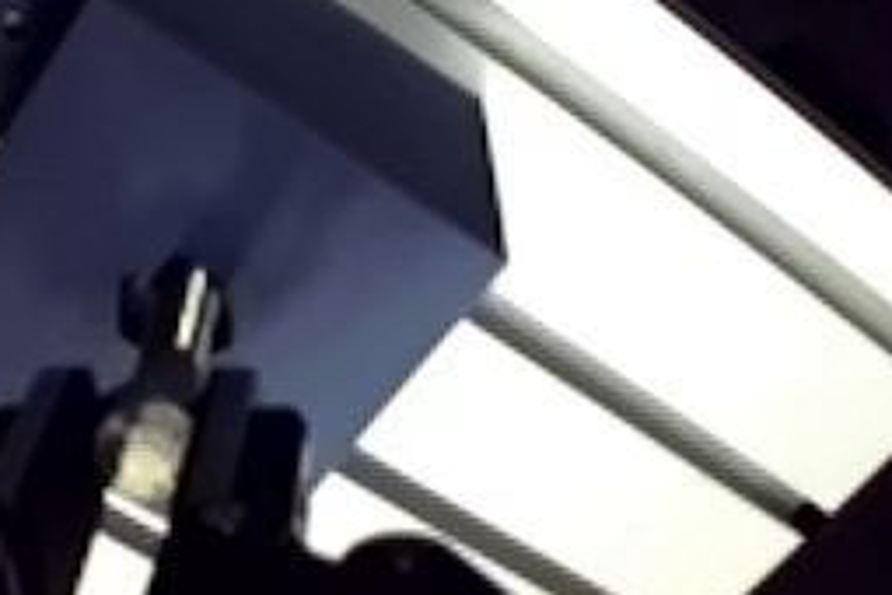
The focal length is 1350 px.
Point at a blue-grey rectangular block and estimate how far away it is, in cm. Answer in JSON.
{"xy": [236, 134], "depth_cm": 19.5}
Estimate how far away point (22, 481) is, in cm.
14.5
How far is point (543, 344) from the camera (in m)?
0.298
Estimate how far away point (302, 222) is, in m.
0.201
